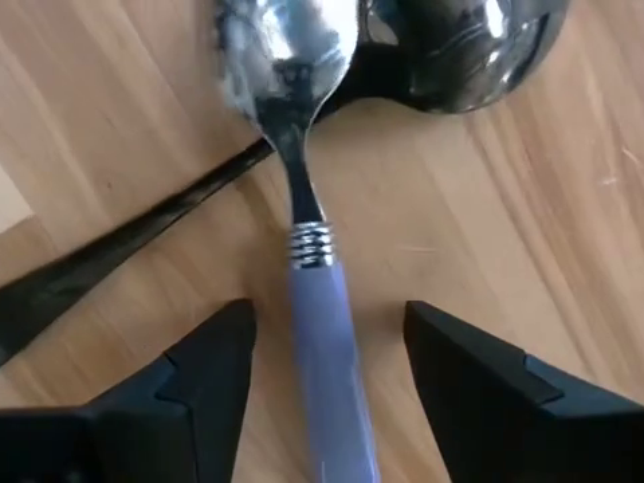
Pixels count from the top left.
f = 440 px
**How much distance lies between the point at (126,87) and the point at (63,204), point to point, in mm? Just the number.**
31

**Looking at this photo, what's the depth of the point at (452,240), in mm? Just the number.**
106

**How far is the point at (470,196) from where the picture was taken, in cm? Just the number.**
10.5

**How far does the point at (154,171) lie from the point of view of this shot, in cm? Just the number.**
9.8

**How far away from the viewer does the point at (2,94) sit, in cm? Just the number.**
9.2

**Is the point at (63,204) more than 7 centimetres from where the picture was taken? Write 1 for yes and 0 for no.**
1

